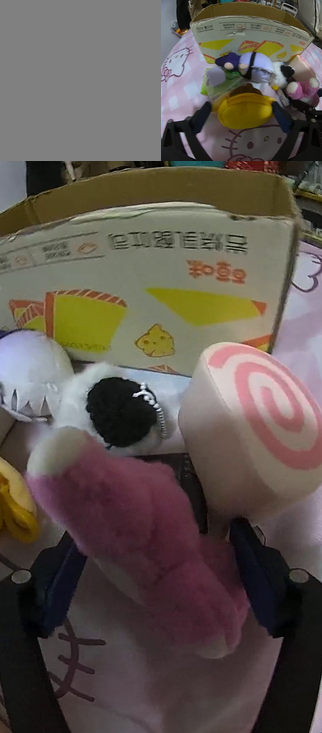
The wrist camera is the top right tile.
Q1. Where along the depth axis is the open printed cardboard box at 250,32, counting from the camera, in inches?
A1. 3.9 inches

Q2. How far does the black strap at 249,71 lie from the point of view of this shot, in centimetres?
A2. 11.0 centimetres

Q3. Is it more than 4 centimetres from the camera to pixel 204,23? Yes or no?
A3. yes

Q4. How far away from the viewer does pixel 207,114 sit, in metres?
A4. 0.090 metres

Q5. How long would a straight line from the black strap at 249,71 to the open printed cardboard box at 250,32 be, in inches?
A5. 2.4 inches

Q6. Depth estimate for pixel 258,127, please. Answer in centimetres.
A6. 12.5 centimetres

